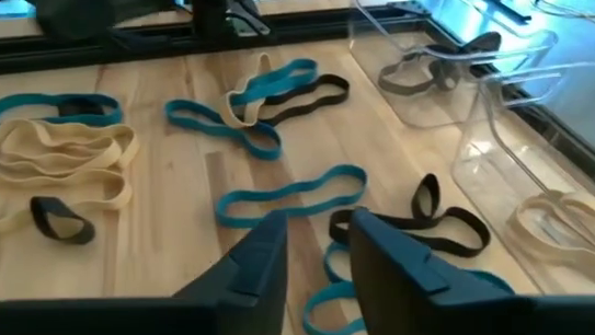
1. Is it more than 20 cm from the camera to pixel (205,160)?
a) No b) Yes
b)
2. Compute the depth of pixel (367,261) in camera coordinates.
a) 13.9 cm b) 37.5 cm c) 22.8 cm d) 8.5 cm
d)
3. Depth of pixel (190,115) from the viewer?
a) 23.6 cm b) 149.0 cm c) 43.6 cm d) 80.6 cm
c)
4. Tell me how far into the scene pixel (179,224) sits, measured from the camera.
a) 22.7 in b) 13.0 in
b)
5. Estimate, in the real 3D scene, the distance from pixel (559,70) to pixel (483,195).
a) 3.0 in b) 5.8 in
b)
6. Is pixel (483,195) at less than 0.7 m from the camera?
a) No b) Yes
b)
